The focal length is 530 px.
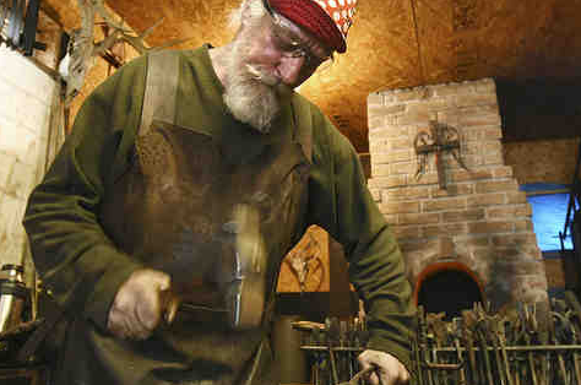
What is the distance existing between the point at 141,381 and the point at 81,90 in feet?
11.6

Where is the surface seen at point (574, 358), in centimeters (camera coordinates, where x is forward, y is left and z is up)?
(295, -152, -89)

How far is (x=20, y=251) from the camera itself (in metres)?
3.75

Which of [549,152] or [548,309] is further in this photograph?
[549,152]

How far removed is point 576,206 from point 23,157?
7.14 metres

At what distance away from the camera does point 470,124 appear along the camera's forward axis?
18.2 feet

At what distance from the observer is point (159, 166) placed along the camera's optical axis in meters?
1.48

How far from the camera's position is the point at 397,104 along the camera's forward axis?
5.77 metres

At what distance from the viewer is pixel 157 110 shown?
1533 mm

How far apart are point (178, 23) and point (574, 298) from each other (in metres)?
3.76

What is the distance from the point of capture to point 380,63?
5342 mm

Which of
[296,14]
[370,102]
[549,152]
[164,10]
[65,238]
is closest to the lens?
[65,238]

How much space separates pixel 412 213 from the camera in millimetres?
5318

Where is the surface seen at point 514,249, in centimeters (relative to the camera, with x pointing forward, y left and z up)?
(498, -203, -52)

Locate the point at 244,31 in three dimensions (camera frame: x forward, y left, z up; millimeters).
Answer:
(1693, 148, 515)

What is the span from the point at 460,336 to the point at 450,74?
3236 millimetres

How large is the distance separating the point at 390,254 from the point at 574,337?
1777mm

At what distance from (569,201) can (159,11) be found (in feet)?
19.2

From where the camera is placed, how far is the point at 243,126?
165 cm

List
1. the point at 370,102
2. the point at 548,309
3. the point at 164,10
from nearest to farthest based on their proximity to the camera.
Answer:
the point at 548,309 → the point at 164,10 → the point at 370,102

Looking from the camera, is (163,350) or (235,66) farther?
(235,66)

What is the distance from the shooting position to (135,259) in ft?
4.70
